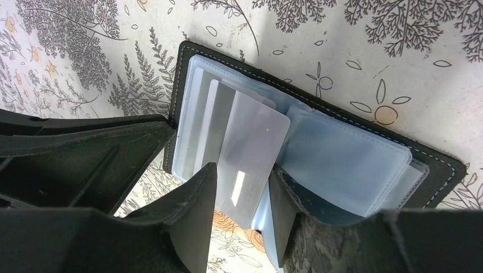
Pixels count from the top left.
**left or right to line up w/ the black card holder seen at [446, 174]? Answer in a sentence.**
From the hand's current position, the black card holder seen at [446, 174] is to the right.

